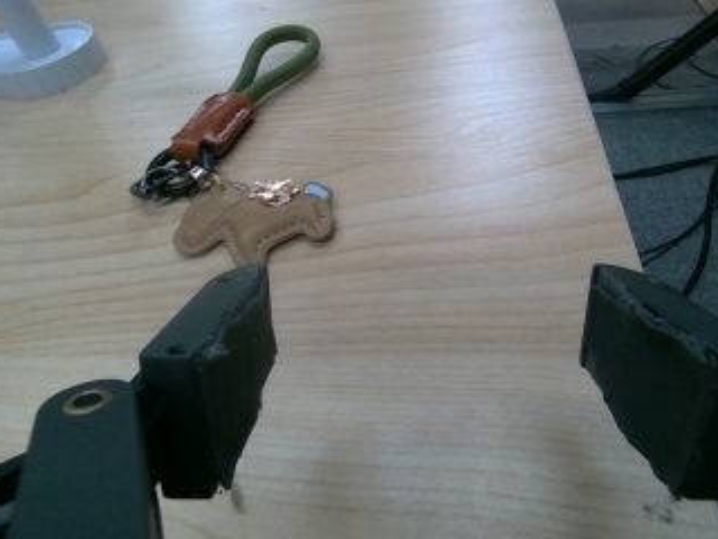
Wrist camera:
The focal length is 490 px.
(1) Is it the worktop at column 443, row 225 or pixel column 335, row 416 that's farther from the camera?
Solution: The worktop at column 443, row 225.
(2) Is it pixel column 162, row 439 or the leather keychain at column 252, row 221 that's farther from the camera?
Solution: The leather keychain at column 252, row 221.
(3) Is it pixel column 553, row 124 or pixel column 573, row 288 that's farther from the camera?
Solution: Pixel column 553, row 124.
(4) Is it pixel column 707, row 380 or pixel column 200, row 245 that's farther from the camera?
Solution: Pixel column 200, row 245.
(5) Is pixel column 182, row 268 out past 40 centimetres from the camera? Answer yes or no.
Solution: No.
